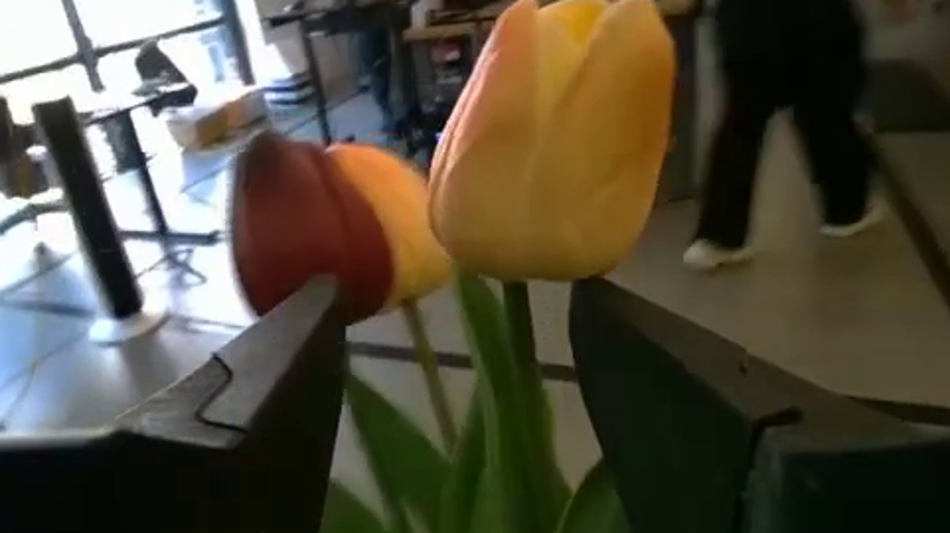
> How far should the hand move laterally to line up with the dark red tulip at (309, 233), in meters?
left by 0.032 m
> How far does the hand need to go straight ahead to be even with the dark red tulip at (309, 233), in meters?
0.029 m
